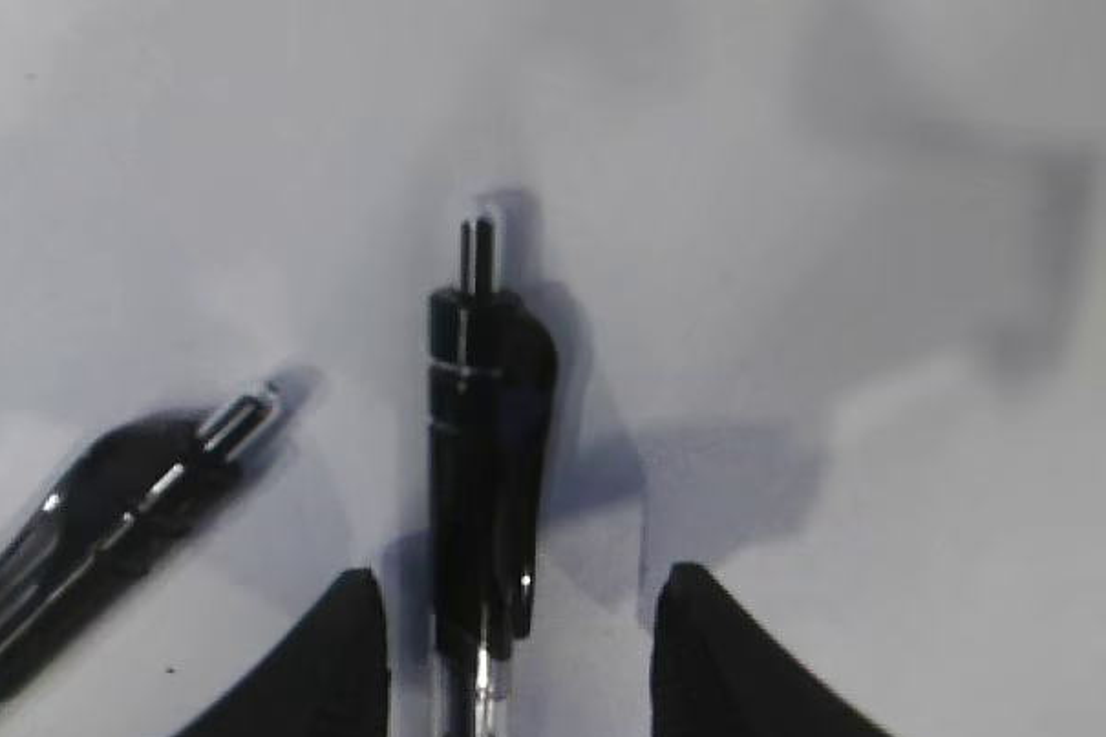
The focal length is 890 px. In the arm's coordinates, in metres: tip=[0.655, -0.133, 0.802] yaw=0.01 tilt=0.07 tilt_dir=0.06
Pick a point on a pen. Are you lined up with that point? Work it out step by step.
Pen: at (494, 357)
Going straight down, the gripper lands at: (515, 592)
Offset right in the picture ~ -0.003 m
Offset up in the picture ~ 0.033 m
Picture right, in the arm's axes = (cos(yaw), sin(yaw)) = (cos(0.01), sin(0.01)) = (1.000, 0.010)
Picture up, in the arm's axes = (-sin(yaw), cos(yaw)) = (-0.010, 1.000)
Move = offset right * picture right + offset up * picture up = -0.003 * (1.000, 0.010) + 0.033 * (-0.010, 1.000) = (-0.003, 0.033) m
Goal = tip + move = (0.655, -0.133) + (-0.003, 0.033) = (0.652, -0.100) m
Distance to move = sqrt((-0.003)**2 + 0.033**2) = 0.033 m
Lined up (within 0.02 m)? 0.033 >= 0.02, so no
